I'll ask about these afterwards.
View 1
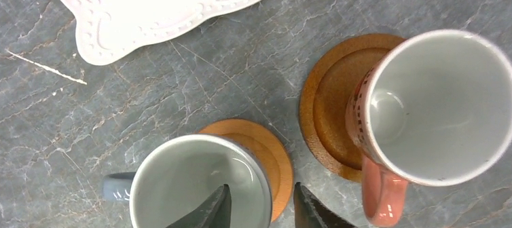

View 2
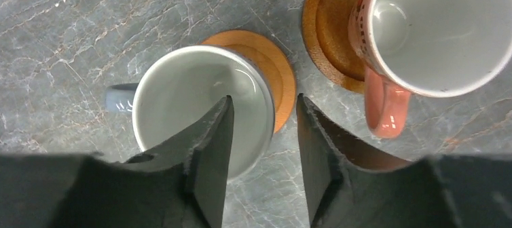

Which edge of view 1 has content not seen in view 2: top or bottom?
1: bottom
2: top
2: top
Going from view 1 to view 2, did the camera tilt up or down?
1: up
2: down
2: down
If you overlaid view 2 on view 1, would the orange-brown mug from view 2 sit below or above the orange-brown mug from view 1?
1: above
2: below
1: above
